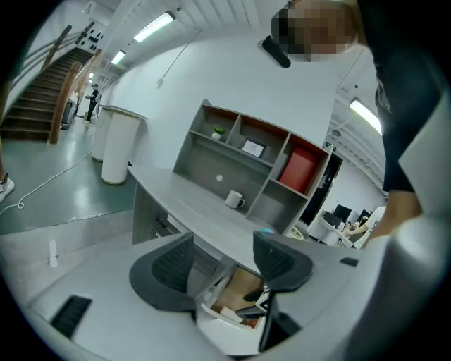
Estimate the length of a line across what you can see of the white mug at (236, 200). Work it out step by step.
True size ~ 12.0 cm
Edge pixels: (227, 196), (243, 204)
Size in the image = sqrt((243 - 227)**2 + (204 - 196)**2) = 18 px
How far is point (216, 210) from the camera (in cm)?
54.9
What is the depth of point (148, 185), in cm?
45.0
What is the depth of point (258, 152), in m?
0.673
